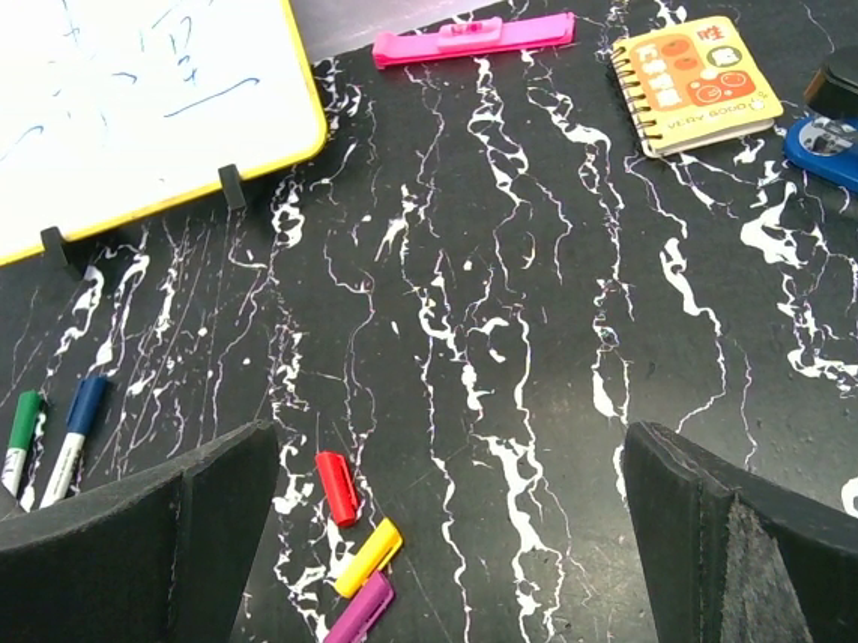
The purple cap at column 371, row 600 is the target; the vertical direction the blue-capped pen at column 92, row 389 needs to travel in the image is down.
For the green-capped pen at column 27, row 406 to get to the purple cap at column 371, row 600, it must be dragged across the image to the right.
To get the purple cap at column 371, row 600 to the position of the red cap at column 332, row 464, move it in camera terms 2.8 cm left, 5.9 cm up and 3.8 cm forward.
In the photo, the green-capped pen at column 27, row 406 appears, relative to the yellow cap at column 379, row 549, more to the left.
